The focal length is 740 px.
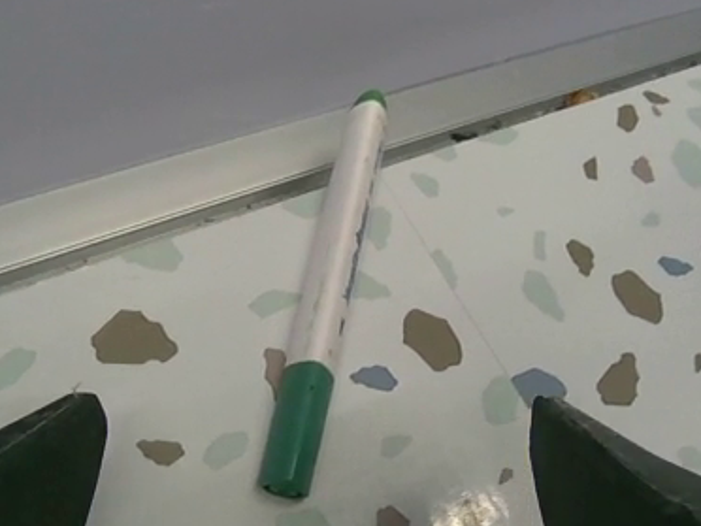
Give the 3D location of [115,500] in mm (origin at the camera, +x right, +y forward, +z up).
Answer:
(-52, 160, -52)

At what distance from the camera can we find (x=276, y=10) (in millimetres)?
209

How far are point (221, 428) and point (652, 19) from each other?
251 millimetres

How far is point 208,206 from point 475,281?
3.14 inches

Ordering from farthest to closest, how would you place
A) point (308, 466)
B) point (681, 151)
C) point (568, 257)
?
point (681, 151)
point (568, 257)
point (308, 466)

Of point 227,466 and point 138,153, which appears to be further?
point 138,153

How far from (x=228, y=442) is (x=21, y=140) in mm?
96

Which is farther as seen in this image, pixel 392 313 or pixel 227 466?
pixel 392 313

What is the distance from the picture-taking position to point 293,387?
0.18m

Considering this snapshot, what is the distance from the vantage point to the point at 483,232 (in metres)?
0.22

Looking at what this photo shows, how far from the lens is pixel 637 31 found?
0.984 feet

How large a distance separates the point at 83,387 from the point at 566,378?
0.416 feet

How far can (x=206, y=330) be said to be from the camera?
0.18 metres

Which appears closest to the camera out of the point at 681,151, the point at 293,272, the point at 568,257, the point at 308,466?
the point at 308,466

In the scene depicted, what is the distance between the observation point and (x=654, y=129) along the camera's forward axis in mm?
264

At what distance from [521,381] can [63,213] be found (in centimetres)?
13.1

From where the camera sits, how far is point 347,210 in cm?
20.9

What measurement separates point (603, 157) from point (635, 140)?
0.059ft

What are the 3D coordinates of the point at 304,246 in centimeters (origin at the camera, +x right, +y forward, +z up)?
(-1.3, 20.4, 0.5)

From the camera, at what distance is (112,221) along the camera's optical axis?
0.20 m

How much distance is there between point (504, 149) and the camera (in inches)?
9.50

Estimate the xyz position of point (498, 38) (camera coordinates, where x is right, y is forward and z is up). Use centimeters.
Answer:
(5.5, 27.4, 8.2)
